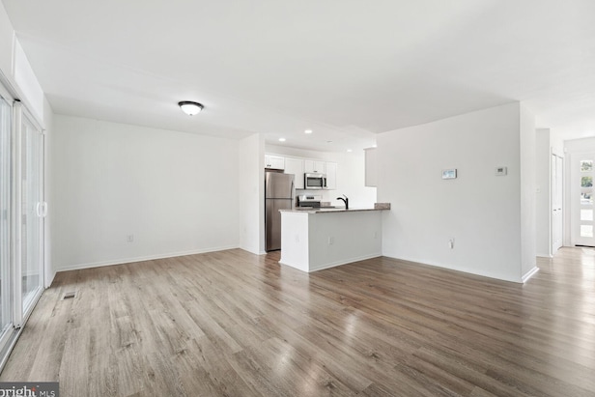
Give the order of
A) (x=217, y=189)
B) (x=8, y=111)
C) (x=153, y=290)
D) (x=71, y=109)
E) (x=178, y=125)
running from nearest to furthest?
(x=8, y=111) → (x=153, y=290) → (x=71, y=109) → (x=178, y=125) → (x=217, y=189)

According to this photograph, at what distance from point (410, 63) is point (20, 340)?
13.8ft

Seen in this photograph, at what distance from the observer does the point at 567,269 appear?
13.8ft

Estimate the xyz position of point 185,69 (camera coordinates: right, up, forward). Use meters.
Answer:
(-1.15, 1.34, 2.79)

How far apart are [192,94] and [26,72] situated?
60.2 inches

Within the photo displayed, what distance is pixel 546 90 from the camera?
126 inches

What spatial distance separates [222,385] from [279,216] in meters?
4.47

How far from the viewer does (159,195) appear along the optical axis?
5.28 meters

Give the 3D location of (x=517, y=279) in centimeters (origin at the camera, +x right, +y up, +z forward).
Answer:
(299, -110, 361)

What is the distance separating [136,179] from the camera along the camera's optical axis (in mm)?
5054

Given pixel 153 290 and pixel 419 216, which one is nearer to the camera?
pixel 153 290

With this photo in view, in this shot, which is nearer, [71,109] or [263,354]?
[263,354]

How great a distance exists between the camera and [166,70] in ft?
9.30

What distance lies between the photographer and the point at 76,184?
455cm

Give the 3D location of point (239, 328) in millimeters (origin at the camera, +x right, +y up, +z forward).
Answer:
(-516, -1156, 2404)

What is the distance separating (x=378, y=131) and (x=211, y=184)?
144 inches

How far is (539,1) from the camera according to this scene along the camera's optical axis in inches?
69.7

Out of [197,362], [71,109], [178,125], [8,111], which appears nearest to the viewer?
[197,362]

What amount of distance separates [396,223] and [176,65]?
4.36 m

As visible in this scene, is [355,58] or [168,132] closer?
[355,58]

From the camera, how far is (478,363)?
1.85 metres

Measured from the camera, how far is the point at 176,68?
2.77m

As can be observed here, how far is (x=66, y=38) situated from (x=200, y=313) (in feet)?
8.90
